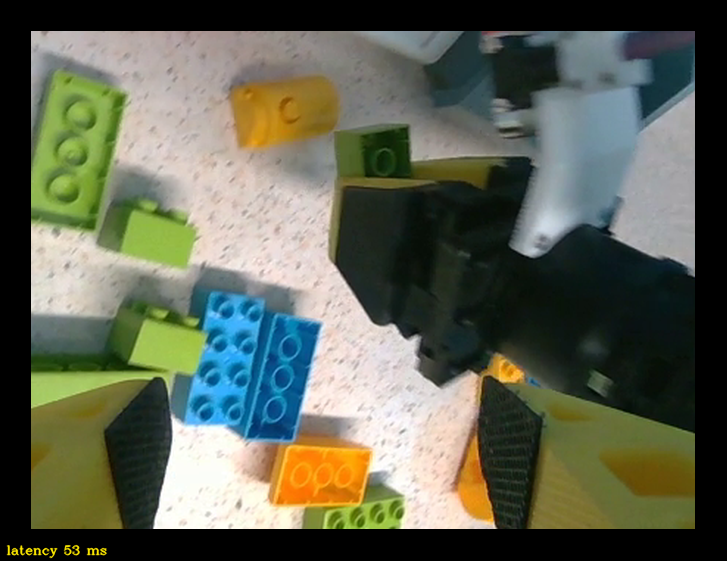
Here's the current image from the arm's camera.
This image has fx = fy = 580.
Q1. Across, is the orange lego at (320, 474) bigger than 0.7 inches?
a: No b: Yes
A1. b

